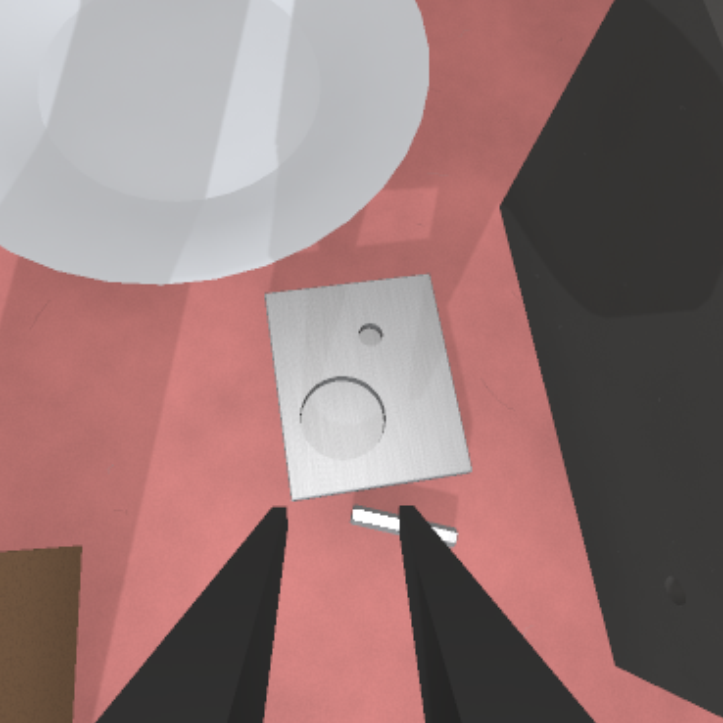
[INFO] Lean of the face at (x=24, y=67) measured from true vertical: 69°
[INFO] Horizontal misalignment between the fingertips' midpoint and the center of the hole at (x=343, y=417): 0.034 m
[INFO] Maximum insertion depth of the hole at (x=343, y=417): 0.006 m
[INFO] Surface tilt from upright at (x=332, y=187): 69°
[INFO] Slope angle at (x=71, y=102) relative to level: 0°
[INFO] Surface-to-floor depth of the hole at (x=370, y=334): 0.005 m
